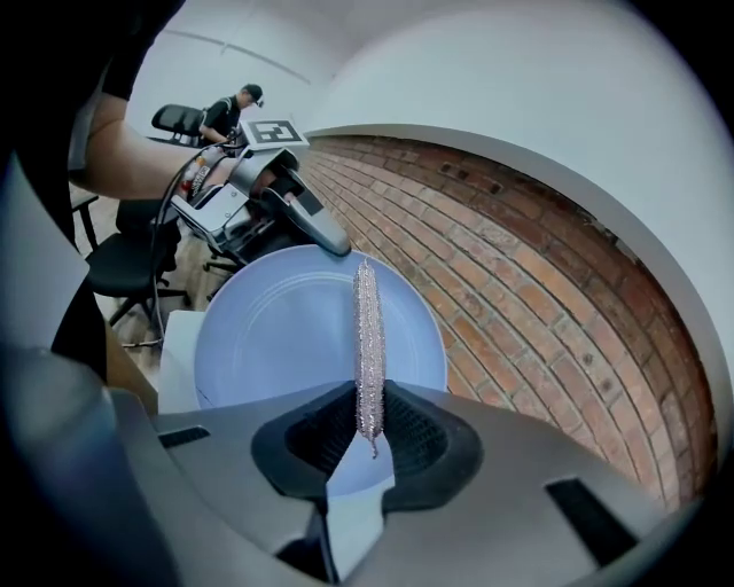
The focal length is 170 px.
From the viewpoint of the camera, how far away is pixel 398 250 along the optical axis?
0.590 metres

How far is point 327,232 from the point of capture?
0.168 meters

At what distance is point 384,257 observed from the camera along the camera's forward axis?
63.3 centimetres

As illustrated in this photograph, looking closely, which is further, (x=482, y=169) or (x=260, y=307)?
(x=482, y=169)

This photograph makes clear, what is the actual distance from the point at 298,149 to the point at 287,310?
170 mm

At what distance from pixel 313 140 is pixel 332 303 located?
2.316 meters

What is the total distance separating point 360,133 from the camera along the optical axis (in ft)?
2.521

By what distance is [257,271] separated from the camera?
0.464ft

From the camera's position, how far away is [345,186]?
0.904m

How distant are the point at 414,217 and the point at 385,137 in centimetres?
57.0

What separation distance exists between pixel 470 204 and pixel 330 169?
1085 millimetres

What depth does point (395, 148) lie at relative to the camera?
658mm

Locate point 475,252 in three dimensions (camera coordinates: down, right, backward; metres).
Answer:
(-0.113, 0.280, -0.411)

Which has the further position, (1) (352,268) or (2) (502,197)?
(2) (502,197)

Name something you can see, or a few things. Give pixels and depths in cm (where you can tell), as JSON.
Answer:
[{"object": "plate", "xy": [288, 334]}, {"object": "scrubber", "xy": [368, 345], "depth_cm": 10.9}]

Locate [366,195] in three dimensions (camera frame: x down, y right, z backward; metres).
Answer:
(-0.474, -0.011, -0.760)

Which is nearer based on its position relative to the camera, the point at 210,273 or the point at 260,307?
the point at 260,307

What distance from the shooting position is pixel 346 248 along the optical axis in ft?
0.611
